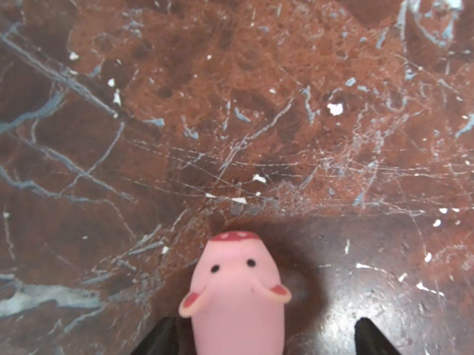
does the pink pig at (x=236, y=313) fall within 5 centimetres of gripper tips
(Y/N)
Y.

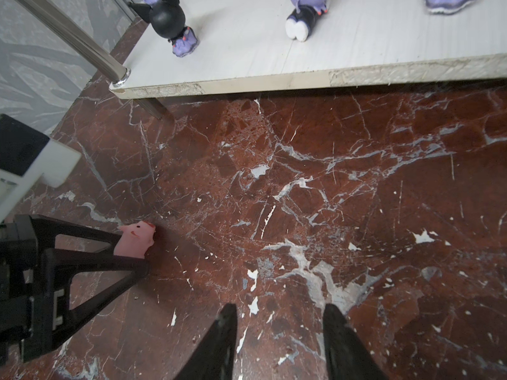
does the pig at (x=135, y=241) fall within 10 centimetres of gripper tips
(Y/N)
N.

